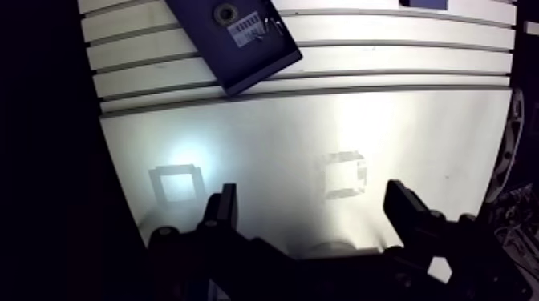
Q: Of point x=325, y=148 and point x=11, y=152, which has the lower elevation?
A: point x=325, y=148
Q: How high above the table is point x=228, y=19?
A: 1.7 cm
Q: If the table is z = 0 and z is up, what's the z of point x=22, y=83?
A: 17.0 cm
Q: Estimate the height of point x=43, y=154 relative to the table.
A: 16.9 cm
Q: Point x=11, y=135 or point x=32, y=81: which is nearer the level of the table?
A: point x=32, y=81
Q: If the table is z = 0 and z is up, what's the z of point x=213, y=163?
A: 0.0 cm
